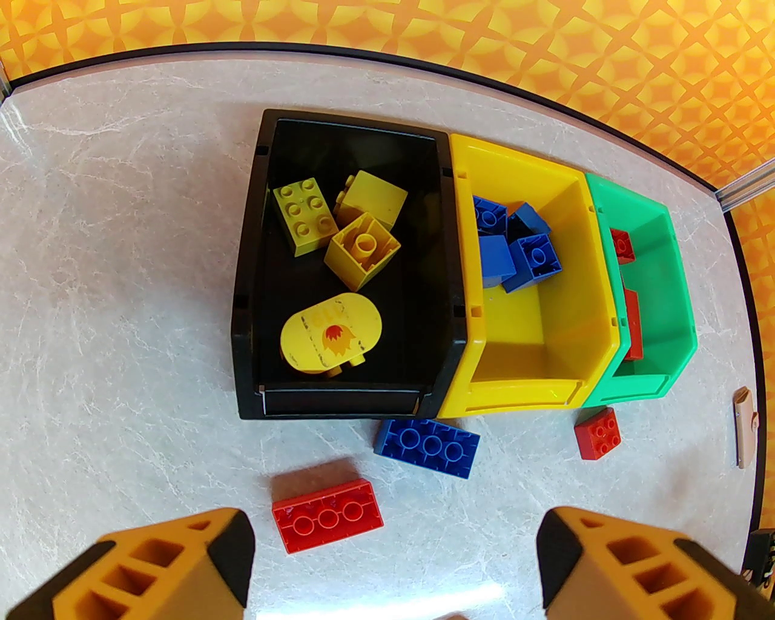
To retreat from the yellow container at (542, 345), should a gripper at the image's centre head left or right in the picture? Answer in JSON.
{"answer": "left"}

Discarding the one that sits lower in the picture, which of the yellow lego at (310, 224) or the red lego at (342, 511) is kept? Answer in JSON.
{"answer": "the yellow lego"}

